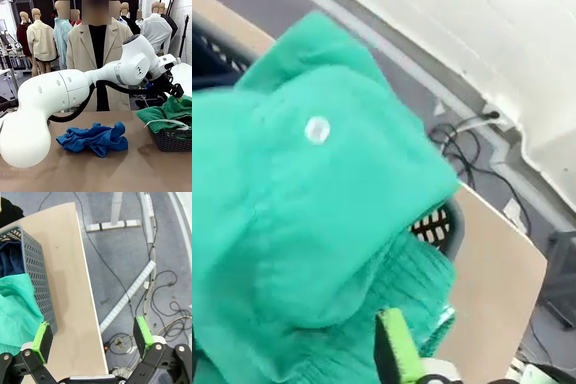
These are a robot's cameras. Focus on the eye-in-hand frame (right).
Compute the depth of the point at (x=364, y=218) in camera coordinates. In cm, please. 17.5 centimetres
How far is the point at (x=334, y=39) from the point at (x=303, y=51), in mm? 21 millimetres
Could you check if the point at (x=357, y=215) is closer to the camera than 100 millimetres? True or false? False
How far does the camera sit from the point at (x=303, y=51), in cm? 23.7 centimetres
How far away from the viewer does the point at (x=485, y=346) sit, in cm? 44.4 centimetres
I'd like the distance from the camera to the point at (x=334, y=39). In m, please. 0.247 metres
